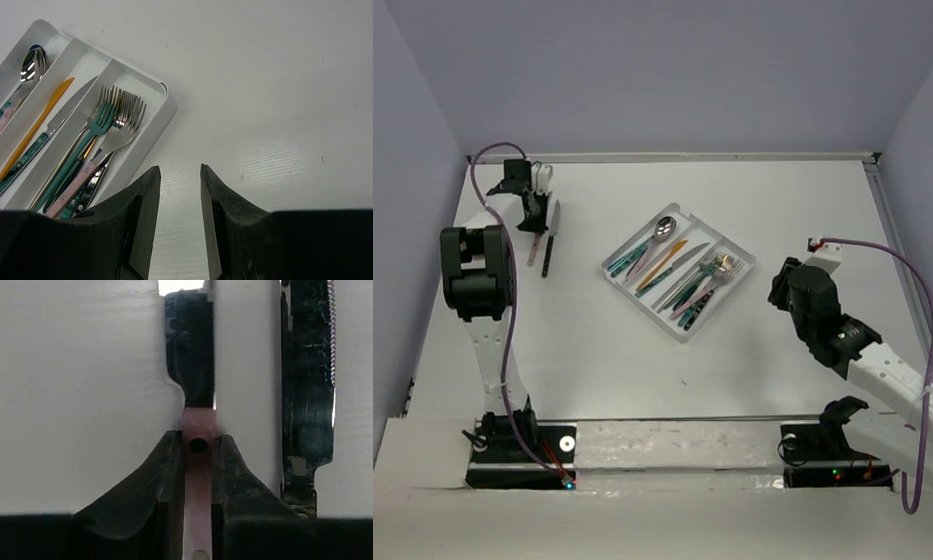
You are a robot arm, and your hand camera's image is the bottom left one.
(1) What's the distance to the pink-handled knife @ (x=191, y=311) from the camera position? Answer in a sentence.
Solution: Looking through the camera, the pink-handled knife @ (x=191, y=311) is about 5.3in away.
(2) What's the camera depth reading for the black-handled knife @ (x=307, y=344)? Answer in a sentence.
Solution: The black-handled knife @ (x=307, y=344) lies at roughly 5.2in from the camera.
(3) Tell me whether the spot at (x=83, y=410) is closer to the camera than the spot at (x=255, y=490). Yes or no?
Solution: No
(4) Need the farther of the spot at (x=267, y=286) and the spot at (x=15, y=463) from the camera. Answer in a sentence.
Solution: Of the spot at (x=267, y=286) and the spot at (x=15, y=463), the one sitting further away is the spot at (x=15, y=463).
(5) What is the distance between the camera and the spot at (x=346, y=336)? Answer in a sentence.
Solution: The spot at (x=346, y=336) appears at a camera distance of 5.2in.
(6) For this image, determine the depth of the spot at (x=293, y=368). Answer in a sentence.
Solution: From the lens, the spot at (x=293, y=368) is about 5.3in away.
(7) Find the distance between the spot at (x=143, y=526) and the camera. Answer in a sentence.
Solution: In this image, the depth of the spot at (x=143, y=526) is roughly 2.8in.
